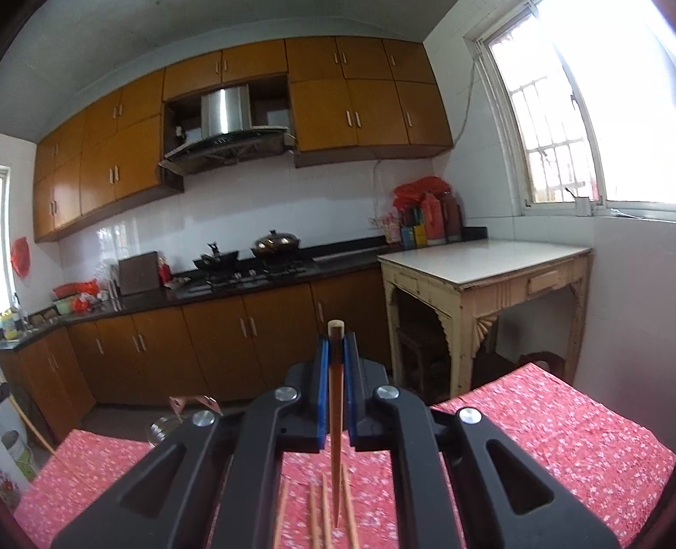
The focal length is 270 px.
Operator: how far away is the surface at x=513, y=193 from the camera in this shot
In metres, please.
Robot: The surface at x=513, y=193 sits about 1.226 m away.
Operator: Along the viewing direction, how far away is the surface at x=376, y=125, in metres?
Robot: 1.508 m, roughly.
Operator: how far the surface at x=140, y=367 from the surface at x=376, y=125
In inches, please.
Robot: Estimated: 84.8 in.
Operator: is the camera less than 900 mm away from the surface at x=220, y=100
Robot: no
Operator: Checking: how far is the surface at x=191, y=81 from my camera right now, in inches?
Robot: The camera is 48.8 in from the surface at x=191, y=81.
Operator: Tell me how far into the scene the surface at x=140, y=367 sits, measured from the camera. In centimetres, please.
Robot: That's 126.8 cm.
